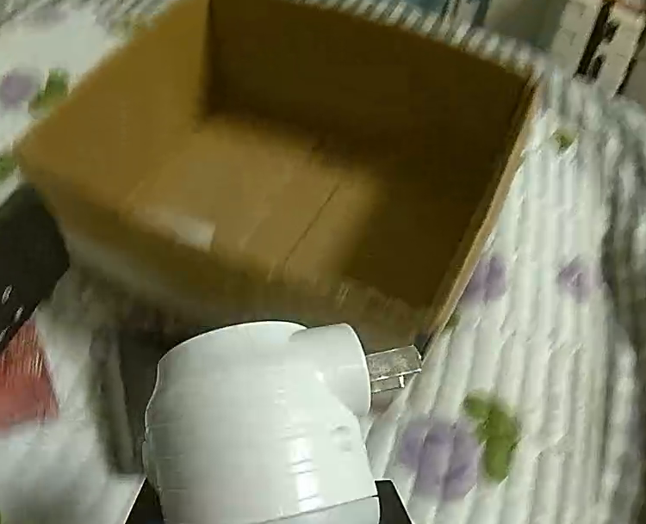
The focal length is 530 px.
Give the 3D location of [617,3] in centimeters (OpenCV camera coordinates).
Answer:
(92.5, -84.7, 134.1)

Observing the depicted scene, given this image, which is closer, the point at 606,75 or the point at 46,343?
the point at 46,343

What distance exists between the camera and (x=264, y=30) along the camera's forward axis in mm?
338

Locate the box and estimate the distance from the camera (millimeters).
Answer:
[386,192], 361 millimeters

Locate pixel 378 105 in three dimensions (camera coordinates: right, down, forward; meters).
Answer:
(0.039, -0.107, 0.350)

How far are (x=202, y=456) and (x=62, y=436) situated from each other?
0.199 meters

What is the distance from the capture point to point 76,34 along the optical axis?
450mm

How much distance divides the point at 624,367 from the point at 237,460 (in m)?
0.279

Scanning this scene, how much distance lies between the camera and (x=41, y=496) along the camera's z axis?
0.211m

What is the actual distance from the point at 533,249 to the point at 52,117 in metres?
0.304

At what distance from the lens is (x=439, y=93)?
32.0 cm

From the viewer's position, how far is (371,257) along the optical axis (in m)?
0.330

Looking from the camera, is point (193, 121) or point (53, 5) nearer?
point (193, 121)

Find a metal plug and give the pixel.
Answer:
[394, 369]

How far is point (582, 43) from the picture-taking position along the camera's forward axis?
1466 mm

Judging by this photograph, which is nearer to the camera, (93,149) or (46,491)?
(46,491)

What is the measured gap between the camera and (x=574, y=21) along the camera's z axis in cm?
143.3

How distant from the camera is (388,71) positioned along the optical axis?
326 millimetres

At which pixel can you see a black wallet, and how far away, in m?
(121, 396), 0.231 m

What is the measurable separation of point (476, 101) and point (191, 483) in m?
0.293
